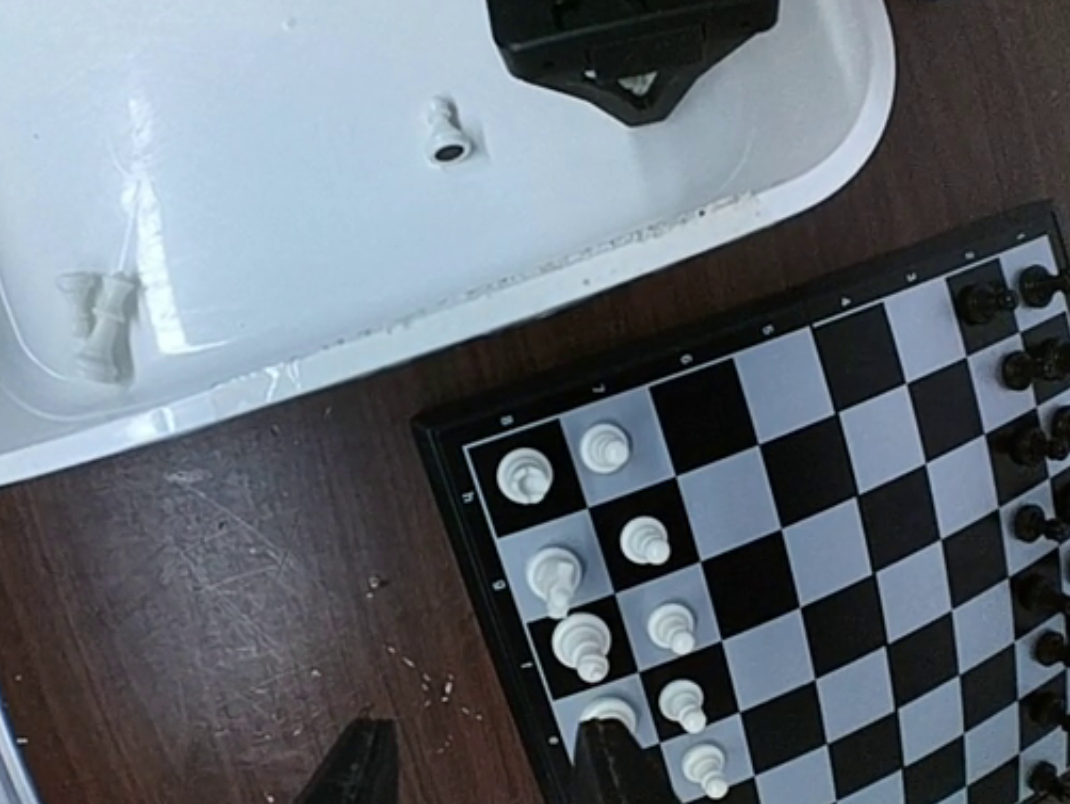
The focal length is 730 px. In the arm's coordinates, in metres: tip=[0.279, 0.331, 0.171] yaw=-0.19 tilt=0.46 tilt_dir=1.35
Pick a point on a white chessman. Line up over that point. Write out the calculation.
White chessman: at (555, 568)
Spot straight below the gripper: (478, 554)
Offset right in the image ~ 0.024 m
Offset up in the image ~ -0.001 m
Image right, in the arm's axes = (cos(yaw), sin(yaw)) = (cos(-0.19), sin(-0.19)) = (0.982, -0.189)
Image up, in the arm's axes = (-sin(yaw), cos(yaw)) = (0.189, 0.982)
Move = offset right * image right + offset up * image up = 0.024 * (0.982, -0.189) + (-0.001) * (0.189, 0.982) = (0.023, -0.006) m
Goal = tip + move = (0.279, 0.331) + (0.023, -0.006) = (0.302, 0.325) m
Length of the move = sqrt(0.023**2 + (-0.006)**2) = 0.024 m
Lined up before the move (within 0.02 m)? 0.024 >= 0.02, so no
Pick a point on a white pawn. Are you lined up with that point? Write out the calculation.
White pawn: at (582, 640)
Spot straight below the gripper: (478, 554)
Offset right in the image ~ 0.033 m
Offset up in the image ~ -0.026 m
Image right, in the arm's axes = (cos(yaw), sin(yaw)) = (cos(-0.19), sin(-0.19)) = (0.982, -0.189)
Image up, in the arm's axes = (-sin(yaw), cos(yaw)) = (0.189, 0.982)
Move = offset right * image right + offset up * image up = 0.033 * (0.982, -0.189) + (-0.026) * (0.189, 0.982) = (0.027, -0.032) m
Goal = tip + move = (0.279, 0.331) + (0.027, -0.032) = (0.306, 0.299) m
Length of the move = sqrt(0.027**2 + (-0.032)**2) = 0.042 m
Lined up (within 0.02 m)? 0.042 >= 0.02, so no
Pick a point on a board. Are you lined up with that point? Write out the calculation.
Board: at (819, 433)
Spot straight below the gripper: (478, 554)
Offset right in the image ~ 0.120 m
Offset up in the image ~ 0.036 m
Image right, in the arm's axes = (cos(yaw), sin(yaw)) = (cos(-0.19), sin(-0.19)) = (0.982, -0.189)
Image up, in the arm's axes = (-sin(yaw), cos(yaw)) = (0.189, 0.982)
Move = offset right * image right + offset up * image up = 0.120 * (0.982, -0.189) + 0.036 * (0.189, 0.982) = (0.125, 0.013) m
Goal = tip + move = (0.279, 0.331) + (0.125, 0.013) = (0.404, 0.344) m
Length of the move = sqrt(0.125**2 + 0.013**2) = 0.126 m
Lined up (within 0.02 m)? 0.126 >= 0.02, so no
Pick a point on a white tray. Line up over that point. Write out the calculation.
White tray: at (171, 71)
Spot straight below the gripper: (478, 554)
Offset right in the image ~ -0.116 m
Offset up in the image ~ 0.179 m
Image right, in the arm's axes = (cos(yaw), sin(yaw)) = (cos(-0.19), sin(-0.19)) = (0.982, -0.189)
Image up, in the arm's axes = (-sin(yaw), cos(yaw)) = (0.189, 0.982)
Move = offset right * image right + offset up * image up = -0.116 * (0.982, -0.189) + 0.179 * (0.189, 0.982) = (-0.080, 0.198) m
Goal = tip + move = (0.279, 0.331) + (-0.080, 0.198) = (0.199, 0.529) m
Length of the move = sqrt((-0.080)**2 + 0.198**2) = 0.214 m
Lined up before the move (within 0.02 m)? 0.214 >= 0.02, so no
